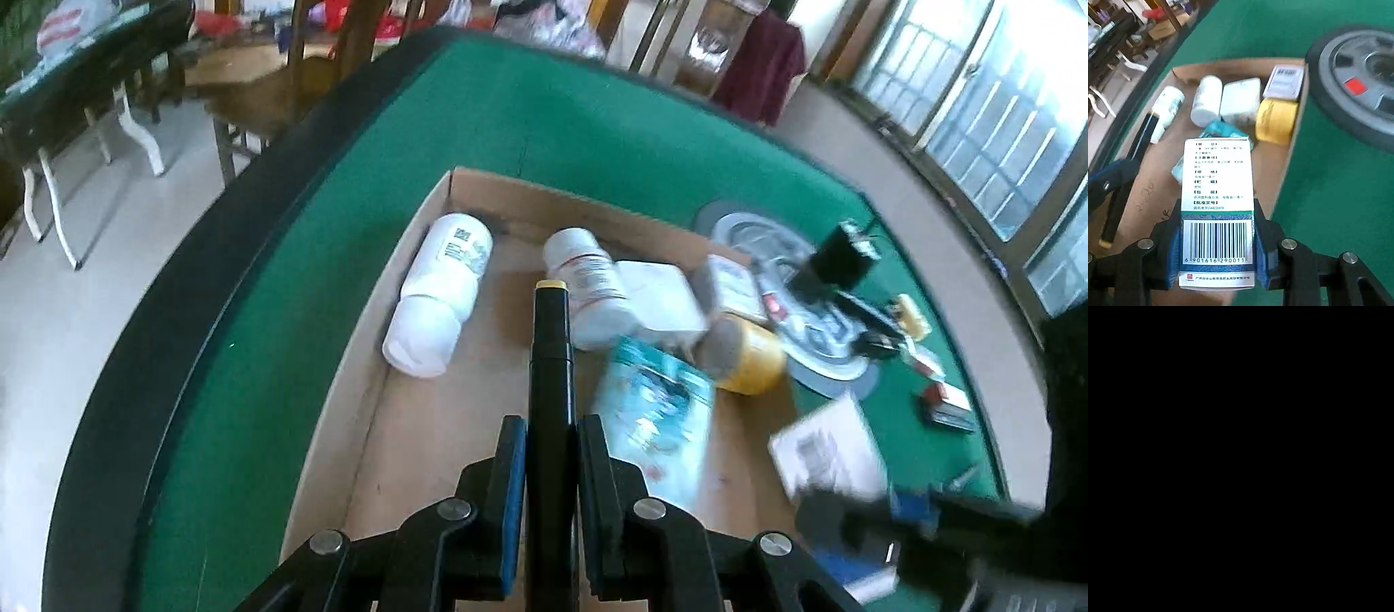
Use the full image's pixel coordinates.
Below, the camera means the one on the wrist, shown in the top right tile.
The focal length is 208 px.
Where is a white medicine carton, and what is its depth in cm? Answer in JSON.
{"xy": [1217, 188], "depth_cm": 9.5}
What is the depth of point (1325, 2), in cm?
27.6
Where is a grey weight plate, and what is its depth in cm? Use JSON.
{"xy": [1380, 94], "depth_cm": 16.3}
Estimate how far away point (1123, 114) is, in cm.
36.6
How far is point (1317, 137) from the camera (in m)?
0.182
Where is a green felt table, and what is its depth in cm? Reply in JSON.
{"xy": [1377, 219], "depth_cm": 12.4}
